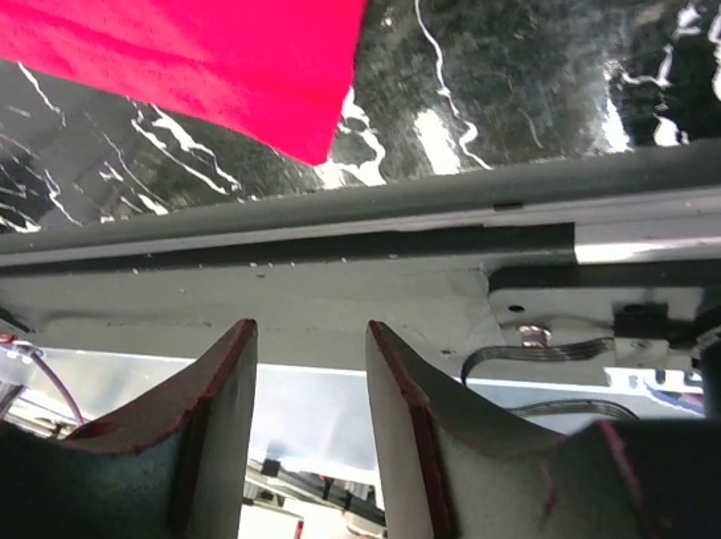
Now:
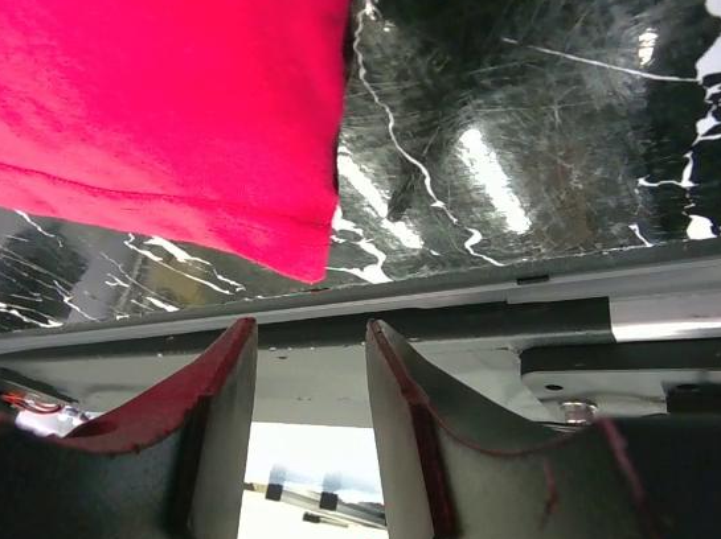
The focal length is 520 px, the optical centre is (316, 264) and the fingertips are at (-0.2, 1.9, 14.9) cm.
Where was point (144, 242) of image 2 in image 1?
[152, 123]
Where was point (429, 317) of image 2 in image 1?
[408, 238]
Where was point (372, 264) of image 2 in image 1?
[370, 161]
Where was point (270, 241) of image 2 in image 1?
[282, 123]
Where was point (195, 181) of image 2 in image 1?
[223, 43]
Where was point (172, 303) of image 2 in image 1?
[163, 203]
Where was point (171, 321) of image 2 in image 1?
[152, 240]
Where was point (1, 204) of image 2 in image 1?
[18, 60]
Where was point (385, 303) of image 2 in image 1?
[369, 225]
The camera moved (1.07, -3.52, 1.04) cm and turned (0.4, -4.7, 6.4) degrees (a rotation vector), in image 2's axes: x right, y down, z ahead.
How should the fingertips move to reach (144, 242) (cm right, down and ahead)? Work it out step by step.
Same point in image 1: (152, 123)
Lens distortion: small
With the camera's turn undone = (152, 123) rotated by (-0.4, 4.7, -6.4) degrees = (184, 146)
Shift in y = 146 − 242 = -96 px
Pixels from centre = 146 − 264 = -118 px
Depth = (focal length × move down − pixels from centre × move ahead) / shift = (520 × (-3.52) − (-118) × 1.04) / (-96) = (-1830.4 − (-122.72)) / (-96) = -1707.68 / (-96) = 17.8 cm
Right of the camera = (x − centre x) × depth / focal length = (144 − 316) × 17.8 / 520 = -5.9 cm
Down from the camera = (y − centre y) × depth / focal length = (242 − 264) × 17.8 / 520 = -0.8 cm
Offset = (right, down, depth) − fingertips = (-5.9, -0.8, 17.8) − (-0.2, 1.9, 14.9) = (-5.7, -2.7, 2.9) cm
Would the fingertips close on that exact spot? no
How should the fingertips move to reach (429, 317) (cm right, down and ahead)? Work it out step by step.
Same point in image 1: (408, 238)
Lens distortion: small
With the camera's turn undone = (408, 238) rotated by (-0.4, 4.7, -6.4) degrees = (449, 229)
Shift in y = 229 − 317 = -88 px
Pixels from centre = 229 − 264 = -35 px
Depth = (focal length × move down − pixels from centre × move ahead) / shift = (520 × (-3.52) − (-35) × 1.04) / (-88) = (-1830.4 − (-36.4)) / (-88) = -1794 / (-88) = 20.4 cm
Right of the camera = (x − centre x) × depth / focal length = (429 − 316) × 20.4 / 520 = 4.4 cm
Down from the camera = (y − centre y) × depth / focal length = (317 − 264) × 20.4 / 520 = 2.1 cm
Offset = (right, down, depth) − fingertips = (4.4, 2.1, 20.4) − (-0.2, 1.9, 14.9) = (4.6, 0.2, 5.5) cm
Would the fingertips close on that exact spot? no
